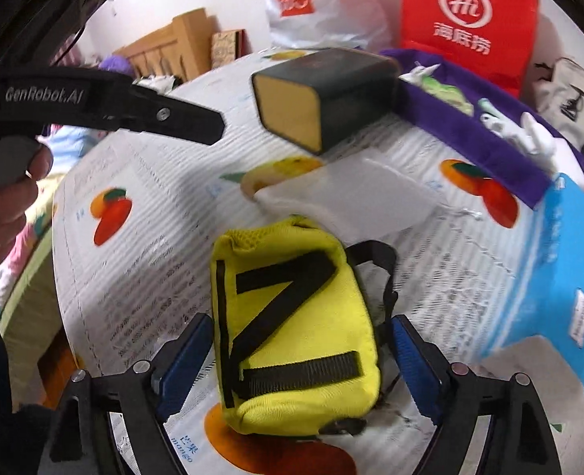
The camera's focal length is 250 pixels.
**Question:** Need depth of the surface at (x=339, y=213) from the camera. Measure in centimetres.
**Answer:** 15.7 cm

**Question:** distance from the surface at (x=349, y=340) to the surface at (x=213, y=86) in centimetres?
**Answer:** 38.4 cm

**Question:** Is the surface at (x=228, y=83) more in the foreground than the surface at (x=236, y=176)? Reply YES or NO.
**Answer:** NO

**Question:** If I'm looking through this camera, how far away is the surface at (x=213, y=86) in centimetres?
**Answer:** 31.6 cm

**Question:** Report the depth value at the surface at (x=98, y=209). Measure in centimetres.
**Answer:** 19.5 cm

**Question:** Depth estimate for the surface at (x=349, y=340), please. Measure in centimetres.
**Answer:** 8.9 cm

